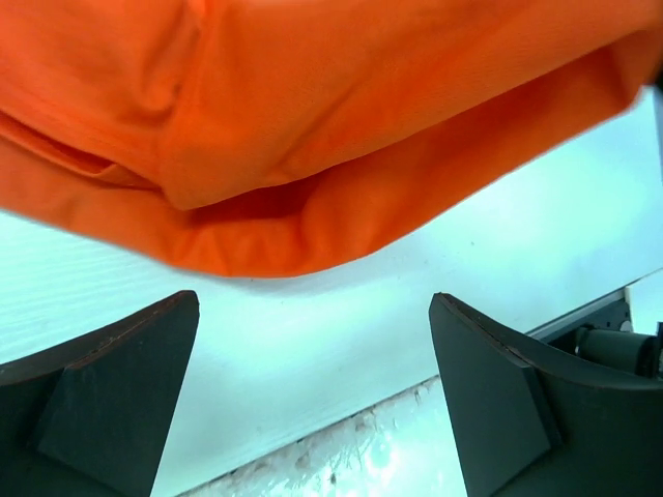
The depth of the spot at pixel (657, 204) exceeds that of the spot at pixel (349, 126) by 37 cm.
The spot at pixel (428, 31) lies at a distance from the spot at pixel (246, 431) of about 22 cm.
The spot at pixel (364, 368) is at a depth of 28 cm.
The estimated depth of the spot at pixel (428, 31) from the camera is 13 cm.
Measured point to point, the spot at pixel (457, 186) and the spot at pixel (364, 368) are 16 cm apart.
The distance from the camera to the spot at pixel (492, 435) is 9 cm.
